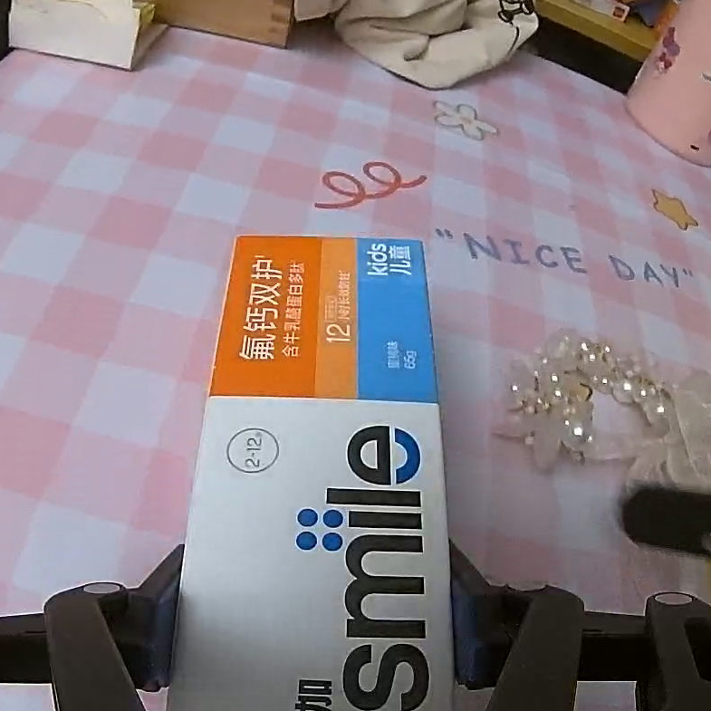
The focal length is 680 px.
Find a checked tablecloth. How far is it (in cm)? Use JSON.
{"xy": [27, 330], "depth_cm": 21.5}
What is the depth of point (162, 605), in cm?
11.2
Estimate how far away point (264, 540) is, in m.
0.128
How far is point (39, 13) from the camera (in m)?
0.298
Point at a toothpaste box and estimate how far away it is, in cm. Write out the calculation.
Position in the image: (321, 493)
Edge pixels: (192, 486), (445, 494)
Size in pixels = √((445 − 192)² + (494 − 486)²) = 253 px
Actual size ≈ 5.1 cm
Depth = focal length × actual size ÷ size in pixels = 680 × 5.1 ÷ 253 = 13.7 cm
